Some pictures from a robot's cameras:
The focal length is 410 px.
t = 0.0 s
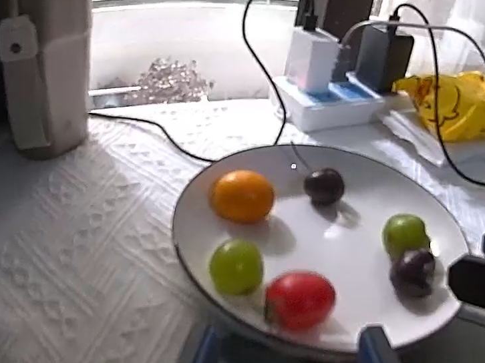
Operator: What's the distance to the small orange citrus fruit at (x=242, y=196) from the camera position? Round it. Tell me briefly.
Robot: Roughly 25 cm from the viewpoint.
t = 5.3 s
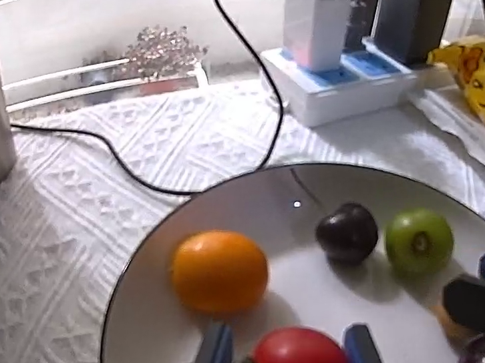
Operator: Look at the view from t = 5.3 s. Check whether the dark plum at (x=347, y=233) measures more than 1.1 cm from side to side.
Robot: yes
